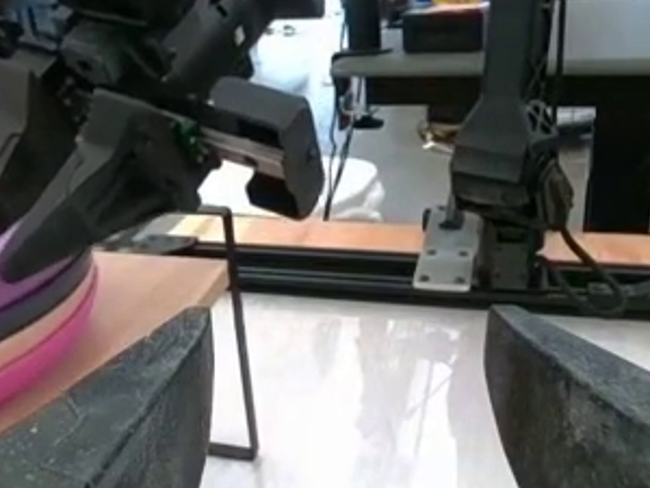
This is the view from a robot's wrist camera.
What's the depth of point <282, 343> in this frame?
593 millimetres.
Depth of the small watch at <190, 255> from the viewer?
I'd need a view that shows the small watch, and this one doesn't.
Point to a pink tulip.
I can't spot any pink tulip.
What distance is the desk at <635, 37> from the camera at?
The camera is 946 millimetres from the desk at <635, 37>.
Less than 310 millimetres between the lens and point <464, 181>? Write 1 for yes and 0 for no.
0
